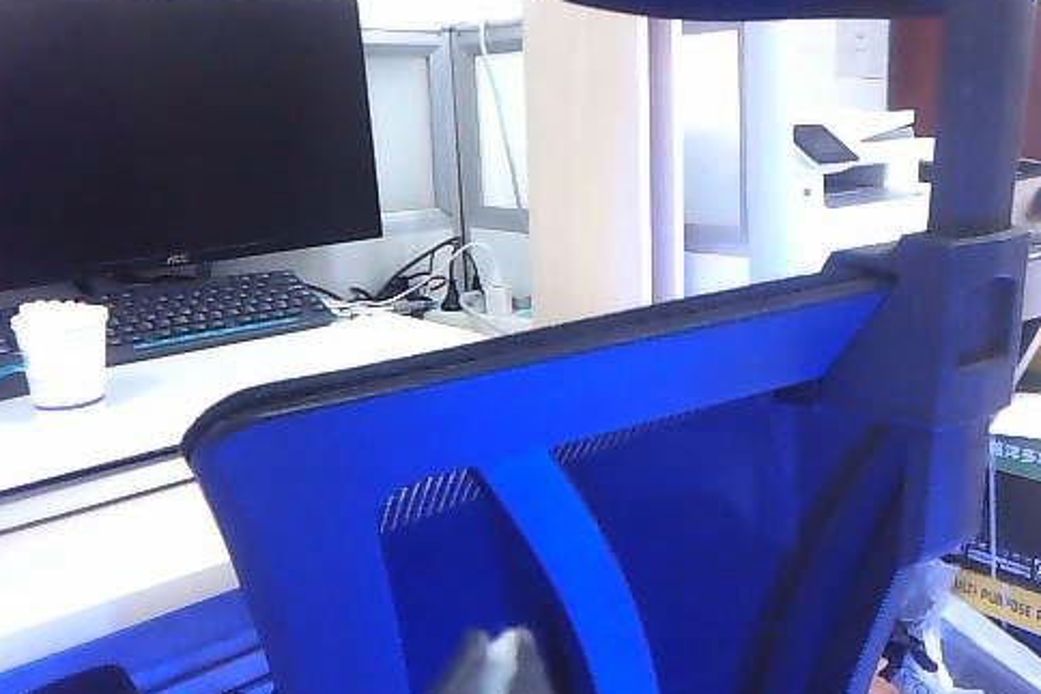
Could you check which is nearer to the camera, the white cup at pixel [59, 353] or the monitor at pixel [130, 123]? white cup
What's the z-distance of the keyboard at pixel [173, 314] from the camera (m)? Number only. 1.092
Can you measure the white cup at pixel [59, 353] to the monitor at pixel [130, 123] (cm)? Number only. 37.0
